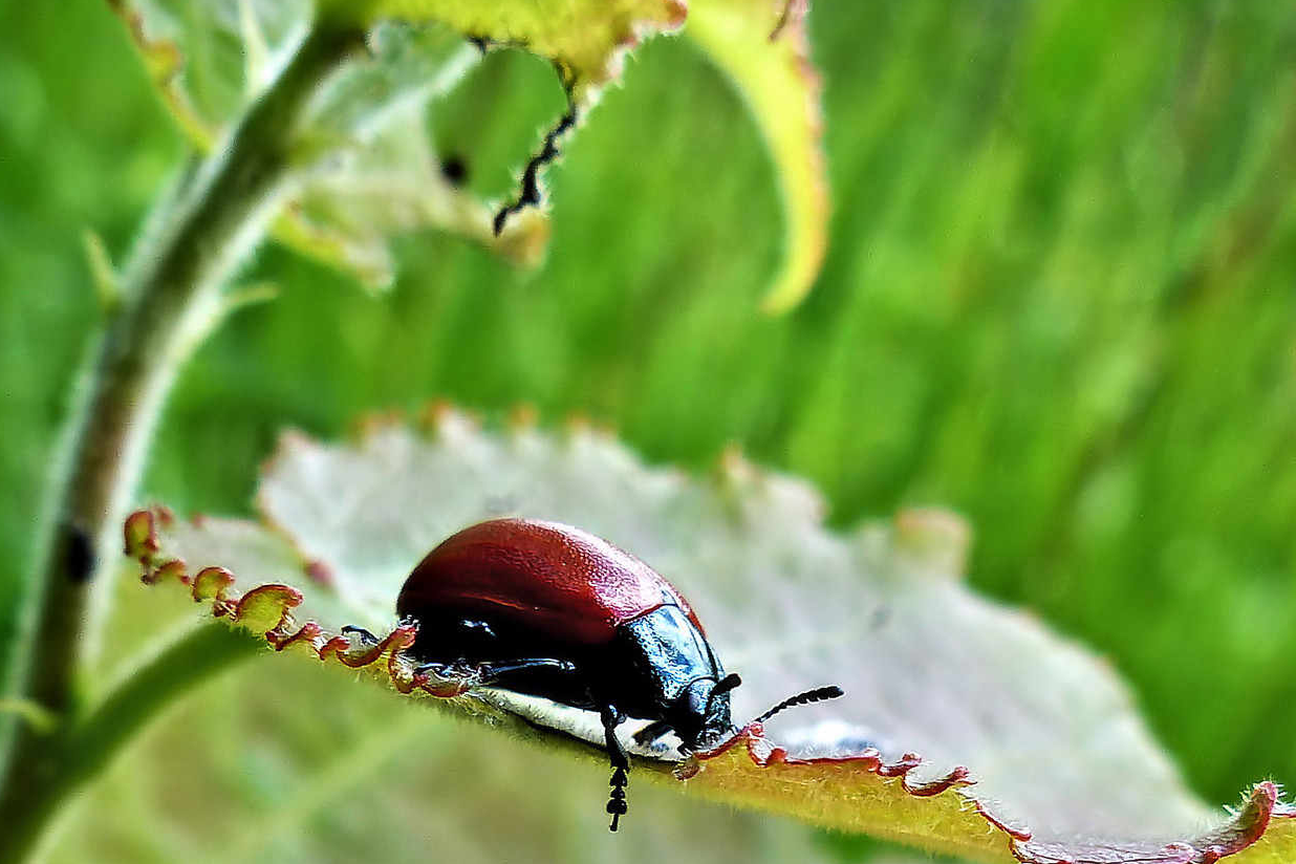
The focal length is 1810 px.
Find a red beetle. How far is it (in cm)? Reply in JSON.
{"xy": [574, 632], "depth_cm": 4.6}
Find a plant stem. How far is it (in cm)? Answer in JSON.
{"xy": [123, 441], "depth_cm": 4.3}
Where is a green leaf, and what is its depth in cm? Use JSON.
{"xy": [900, 726], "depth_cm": 4.7}
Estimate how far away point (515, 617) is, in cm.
4.5
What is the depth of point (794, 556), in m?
0.053
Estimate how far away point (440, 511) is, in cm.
5.0
